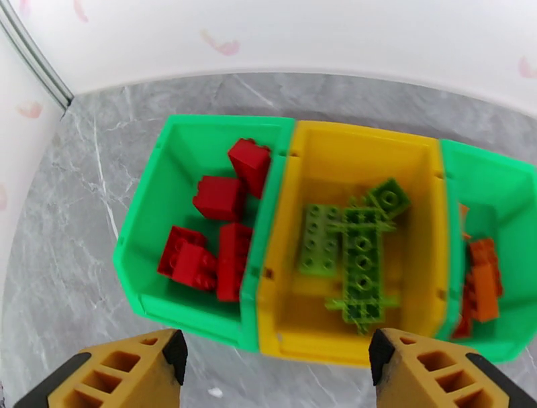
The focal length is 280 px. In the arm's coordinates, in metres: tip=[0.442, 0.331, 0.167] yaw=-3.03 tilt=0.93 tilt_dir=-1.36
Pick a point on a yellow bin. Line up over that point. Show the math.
Yellow bin: pixel (315, 339)
Spot straight below the gripper: (299, 338)
Gap right in the picture ≈ 0.011 m
Gap up in the picture ≈ -0.001 m
Picture right, in the arm's axes = (cos(yaw), sin(yaw)) = (cos(-3.03), sin(-3.03)) = (-0.994, -0.111)
Picture up, in the arm's axes = (-sin(yaw), cos(yaw)) = (0.111, -0.994)
Move = gap right · picture right + gap up · picture up = 0.011 · (-0.994, -0.111) + (-0.001) · (0.111, -0.994) = (-0.011, 0.000) m
Target = tip + move = (0.442, 0.331) + (-0.011, 0.000) = (0.431, 0.331) m
Length of the move = √((-0.011)² + 0.000²) = 0.011 m
Already lined up (within 0.02 m)? 0.011 < 0.02, so yes
